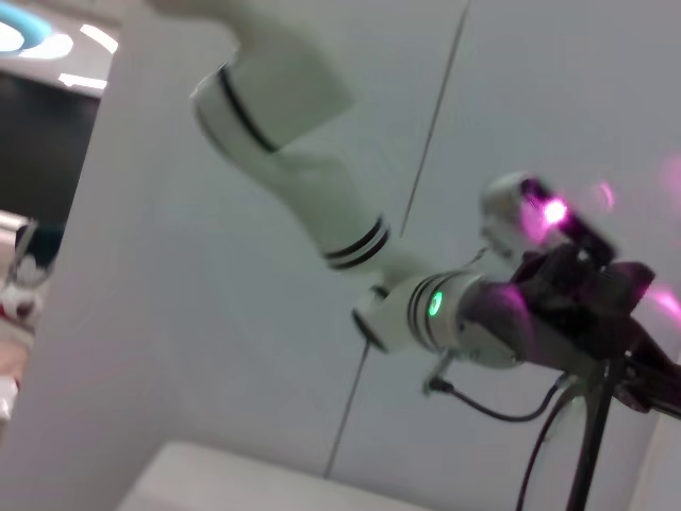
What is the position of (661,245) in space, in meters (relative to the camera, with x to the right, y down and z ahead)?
(0.381, -0.015, 0.791)

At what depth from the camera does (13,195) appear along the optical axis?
3342mm

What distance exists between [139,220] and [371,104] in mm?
301

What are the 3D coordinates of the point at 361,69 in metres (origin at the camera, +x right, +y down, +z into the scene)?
(0.016, -0.218, 0.750)

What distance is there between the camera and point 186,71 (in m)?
0.740

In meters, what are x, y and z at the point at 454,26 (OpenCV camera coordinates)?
(0.124, -0.269, 0.753)

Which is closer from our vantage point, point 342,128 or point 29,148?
point 342,128

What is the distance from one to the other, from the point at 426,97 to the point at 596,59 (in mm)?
207

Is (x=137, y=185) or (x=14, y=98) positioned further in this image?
(x=14, y=98)

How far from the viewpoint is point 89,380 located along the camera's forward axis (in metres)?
0.756

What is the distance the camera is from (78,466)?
0.763m

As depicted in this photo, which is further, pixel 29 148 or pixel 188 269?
pixel 29 148

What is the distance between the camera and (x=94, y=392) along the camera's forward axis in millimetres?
757

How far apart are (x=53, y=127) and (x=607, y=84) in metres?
3.201

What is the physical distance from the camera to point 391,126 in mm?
756

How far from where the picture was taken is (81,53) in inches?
132.35

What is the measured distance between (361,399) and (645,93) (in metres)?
0.499

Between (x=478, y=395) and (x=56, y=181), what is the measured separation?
308.4 cm

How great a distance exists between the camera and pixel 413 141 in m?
0.759

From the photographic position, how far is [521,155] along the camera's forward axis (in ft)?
2.525

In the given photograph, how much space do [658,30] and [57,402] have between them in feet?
2.722
